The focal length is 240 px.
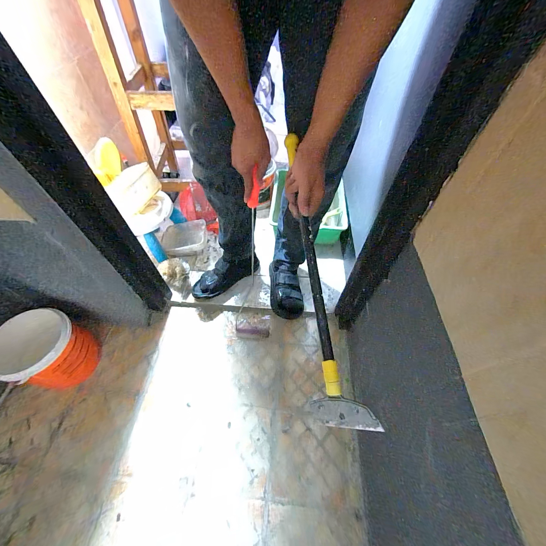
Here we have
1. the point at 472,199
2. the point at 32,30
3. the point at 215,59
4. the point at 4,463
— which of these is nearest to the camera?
the point at 472,199

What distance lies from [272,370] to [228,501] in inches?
13.29

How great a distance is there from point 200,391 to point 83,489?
35.0cm

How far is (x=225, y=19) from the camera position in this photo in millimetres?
376

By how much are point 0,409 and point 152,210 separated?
75.6cm

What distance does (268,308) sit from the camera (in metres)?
0.913

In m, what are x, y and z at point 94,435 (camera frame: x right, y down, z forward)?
(-0.516, 0.471, 0.699)

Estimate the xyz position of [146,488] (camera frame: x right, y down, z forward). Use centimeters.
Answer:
(-32.7, 55.8, 62.4)

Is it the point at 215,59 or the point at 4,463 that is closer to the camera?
the point at 215,59

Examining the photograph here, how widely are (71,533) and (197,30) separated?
1.079 metres

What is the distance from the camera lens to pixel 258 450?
0.670m

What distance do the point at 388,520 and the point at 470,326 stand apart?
1.943ft

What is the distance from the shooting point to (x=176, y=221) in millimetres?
1020

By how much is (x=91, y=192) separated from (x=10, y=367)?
0.580 metres

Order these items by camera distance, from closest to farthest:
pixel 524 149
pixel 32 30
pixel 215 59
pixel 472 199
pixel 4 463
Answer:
pixel 524 149 < pixel 472 199 < pixel 215 59 < pixel 4 463 < pixel 32 30

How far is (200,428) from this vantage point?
2.284ft

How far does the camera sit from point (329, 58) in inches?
14.90

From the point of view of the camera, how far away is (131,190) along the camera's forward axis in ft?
2.559

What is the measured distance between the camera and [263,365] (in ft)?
2.644

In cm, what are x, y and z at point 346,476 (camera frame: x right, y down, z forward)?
(19.3, 53.9, 63.9)

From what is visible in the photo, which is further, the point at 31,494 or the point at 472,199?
the point at 31,494

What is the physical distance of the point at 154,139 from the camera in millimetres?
1171

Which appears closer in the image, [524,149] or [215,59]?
[524,149]
